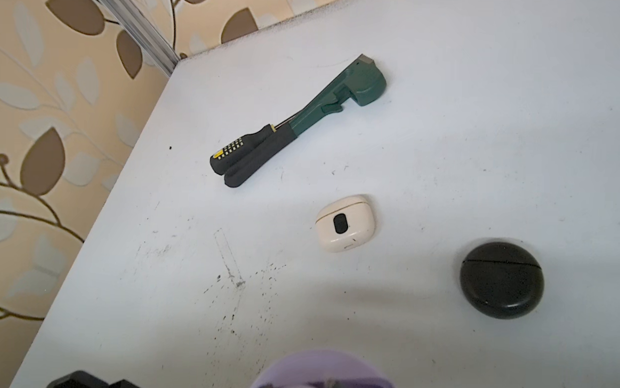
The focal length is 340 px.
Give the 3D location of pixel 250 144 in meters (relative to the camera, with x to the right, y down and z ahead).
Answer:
(-0.075, -0.057, 0.421)

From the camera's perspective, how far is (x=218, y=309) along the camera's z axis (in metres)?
0.339

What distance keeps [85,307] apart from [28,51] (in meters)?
0.402

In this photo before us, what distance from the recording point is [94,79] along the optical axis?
24.71 inches

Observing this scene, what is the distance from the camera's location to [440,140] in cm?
32.7

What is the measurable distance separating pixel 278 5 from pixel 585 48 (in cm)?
46.6

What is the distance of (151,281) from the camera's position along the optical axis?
406 millimetres

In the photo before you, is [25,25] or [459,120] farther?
[25,25]

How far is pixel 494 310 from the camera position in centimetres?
22.4

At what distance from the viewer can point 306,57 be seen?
0.505 meters

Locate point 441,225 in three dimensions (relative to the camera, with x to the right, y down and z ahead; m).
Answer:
(0.108, 0.025, 0.283)

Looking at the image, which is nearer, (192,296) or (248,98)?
(192,296)

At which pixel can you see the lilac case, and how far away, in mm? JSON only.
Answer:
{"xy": [356, 372], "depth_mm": 99}

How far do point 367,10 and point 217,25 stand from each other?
325mm

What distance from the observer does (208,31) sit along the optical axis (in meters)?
0.687

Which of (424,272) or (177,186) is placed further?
(177,186)

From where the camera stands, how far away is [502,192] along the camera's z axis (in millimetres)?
276

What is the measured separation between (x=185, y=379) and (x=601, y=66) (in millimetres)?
451
